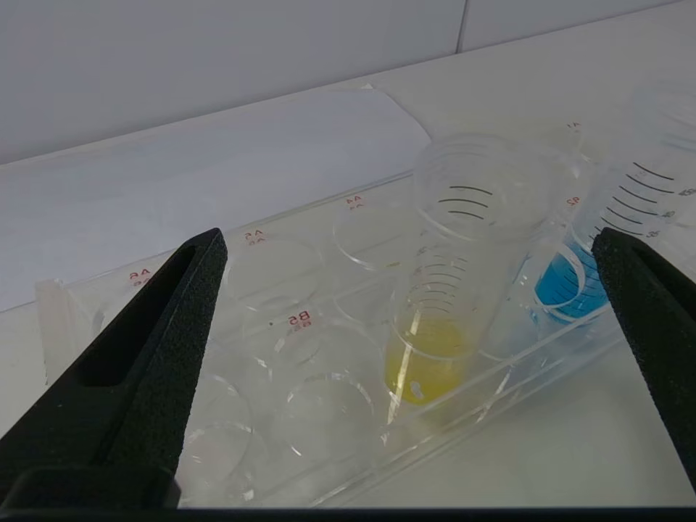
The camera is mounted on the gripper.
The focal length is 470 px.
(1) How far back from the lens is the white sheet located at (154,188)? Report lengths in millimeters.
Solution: 270 mm
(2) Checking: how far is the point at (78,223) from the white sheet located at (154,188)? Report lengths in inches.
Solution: 1.7 in
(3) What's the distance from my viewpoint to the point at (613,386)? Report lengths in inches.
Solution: 7.9 in
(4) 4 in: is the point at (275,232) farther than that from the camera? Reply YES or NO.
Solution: YES
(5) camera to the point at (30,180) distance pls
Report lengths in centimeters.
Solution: 27.1 cm
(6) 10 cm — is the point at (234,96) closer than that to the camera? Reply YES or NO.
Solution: NO
